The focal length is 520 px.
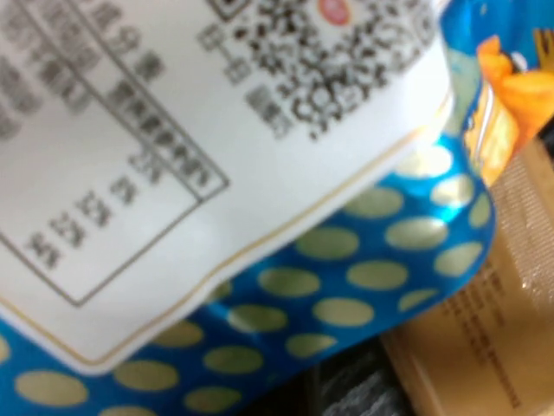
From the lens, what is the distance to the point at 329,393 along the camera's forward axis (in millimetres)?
109

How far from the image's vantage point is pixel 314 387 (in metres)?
0.081

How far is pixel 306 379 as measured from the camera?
82mm

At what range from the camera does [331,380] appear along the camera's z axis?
0.110 meters
